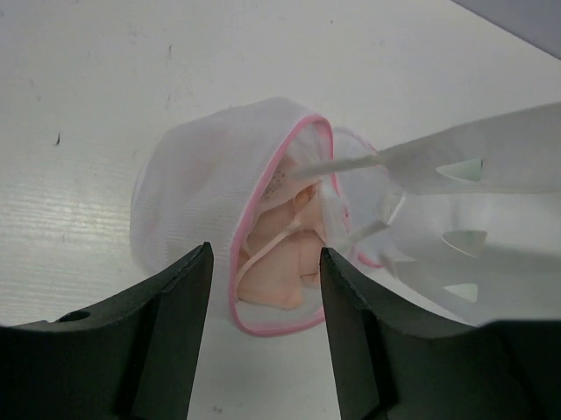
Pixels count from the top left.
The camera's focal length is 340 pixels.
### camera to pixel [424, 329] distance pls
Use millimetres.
63 millimetres.

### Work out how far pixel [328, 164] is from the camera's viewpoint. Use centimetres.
30.9 centimetres.

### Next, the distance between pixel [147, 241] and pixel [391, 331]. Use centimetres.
28.7 centimetres.

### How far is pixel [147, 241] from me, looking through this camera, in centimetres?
31.2 centimetres.

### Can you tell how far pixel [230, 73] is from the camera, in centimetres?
38.2 centimetres.

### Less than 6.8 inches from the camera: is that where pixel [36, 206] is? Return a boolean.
False

